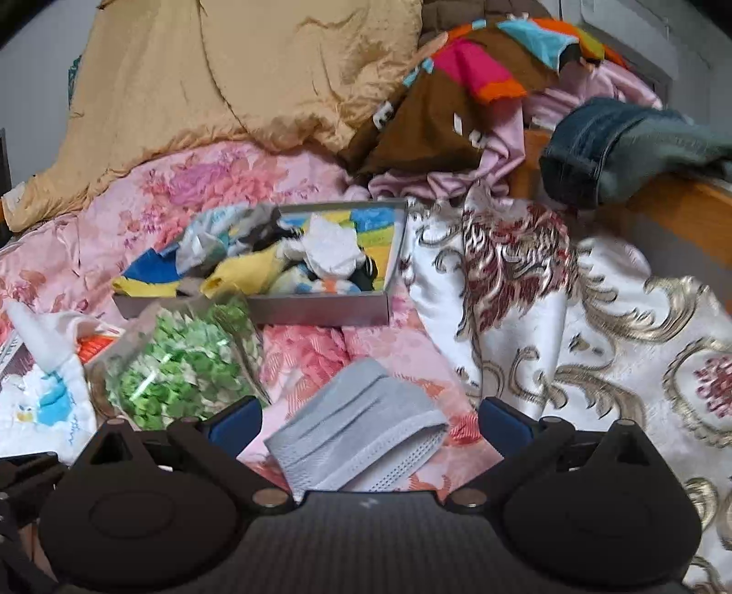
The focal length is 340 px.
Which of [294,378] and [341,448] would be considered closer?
[341,448]

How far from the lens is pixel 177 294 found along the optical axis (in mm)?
319

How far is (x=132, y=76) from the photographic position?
61.6 cm

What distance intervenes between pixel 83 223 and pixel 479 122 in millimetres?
764

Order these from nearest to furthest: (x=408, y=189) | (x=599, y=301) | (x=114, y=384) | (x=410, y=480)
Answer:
(x=410, y=480) < (x=599, y=301) < (x=114, y=384) < (x=408, y=189)

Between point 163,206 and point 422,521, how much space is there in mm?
700

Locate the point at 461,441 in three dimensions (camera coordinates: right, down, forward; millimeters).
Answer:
(48, 66, 166)

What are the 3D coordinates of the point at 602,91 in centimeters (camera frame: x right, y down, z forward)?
(38.7, -37.5, 36.8)

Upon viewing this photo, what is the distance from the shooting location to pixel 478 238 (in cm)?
29.7

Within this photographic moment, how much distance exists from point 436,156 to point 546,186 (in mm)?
181

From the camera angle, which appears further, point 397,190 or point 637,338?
point 397,190

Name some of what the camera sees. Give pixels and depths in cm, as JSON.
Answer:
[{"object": "grey shallow box", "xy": [320, 309], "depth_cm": 28.1}, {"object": "grey face mask", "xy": [362, 441], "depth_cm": 15.8}]

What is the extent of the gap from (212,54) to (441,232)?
2.801 feet

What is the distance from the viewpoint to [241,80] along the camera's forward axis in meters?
0.664

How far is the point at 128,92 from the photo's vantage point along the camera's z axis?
2.005 ft

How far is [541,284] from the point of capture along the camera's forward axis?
214 millimetres

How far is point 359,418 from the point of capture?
0.168 metres

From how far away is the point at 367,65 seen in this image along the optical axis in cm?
60.8
